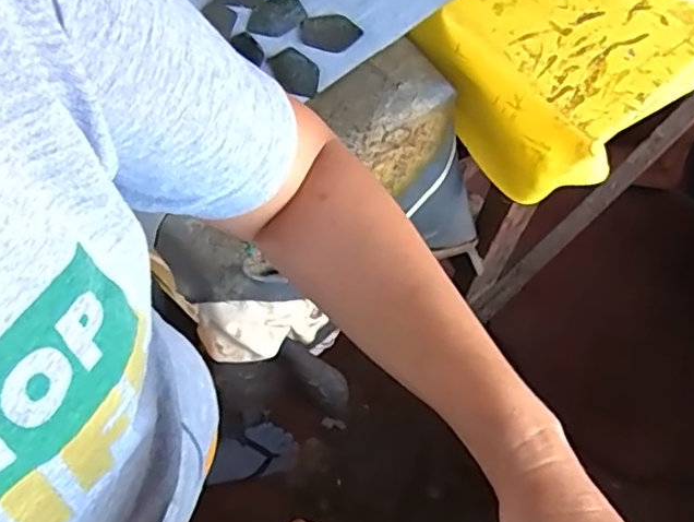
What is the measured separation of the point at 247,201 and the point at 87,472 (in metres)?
0.142

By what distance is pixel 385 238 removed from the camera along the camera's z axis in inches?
13.13

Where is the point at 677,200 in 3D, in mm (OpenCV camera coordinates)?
(755, -138, 1469)

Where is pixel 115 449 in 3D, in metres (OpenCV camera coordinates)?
(-0.099, 0.080, 0.280)

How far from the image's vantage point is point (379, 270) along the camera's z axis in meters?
0.327

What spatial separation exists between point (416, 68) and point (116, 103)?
0.401 meters

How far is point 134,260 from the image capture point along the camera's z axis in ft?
0.919

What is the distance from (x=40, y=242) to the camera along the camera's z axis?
0.227 meters

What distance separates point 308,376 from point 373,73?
341 mm

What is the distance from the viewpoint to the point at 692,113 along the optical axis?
3.011 ft

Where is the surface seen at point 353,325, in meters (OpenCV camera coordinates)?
(0.003, 0.034, 0.345)

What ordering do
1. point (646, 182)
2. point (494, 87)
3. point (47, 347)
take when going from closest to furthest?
point (47, 347) < point (494, 87) < point (646, 182)

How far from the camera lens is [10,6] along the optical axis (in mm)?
191

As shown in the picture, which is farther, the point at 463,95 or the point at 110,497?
the point at 463,95

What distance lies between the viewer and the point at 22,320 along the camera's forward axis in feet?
0.745

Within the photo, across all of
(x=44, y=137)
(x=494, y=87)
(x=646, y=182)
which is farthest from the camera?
(x=646, y=182)

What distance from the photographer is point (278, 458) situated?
124.3 centimetres

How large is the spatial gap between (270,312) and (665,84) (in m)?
0.414

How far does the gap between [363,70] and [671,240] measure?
118.0 centimetres

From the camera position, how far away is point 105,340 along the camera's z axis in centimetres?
25.6

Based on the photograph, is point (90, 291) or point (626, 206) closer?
point (90, 291)

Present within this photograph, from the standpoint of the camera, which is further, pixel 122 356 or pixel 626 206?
pixel 626 206

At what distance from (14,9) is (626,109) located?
0.515 metres
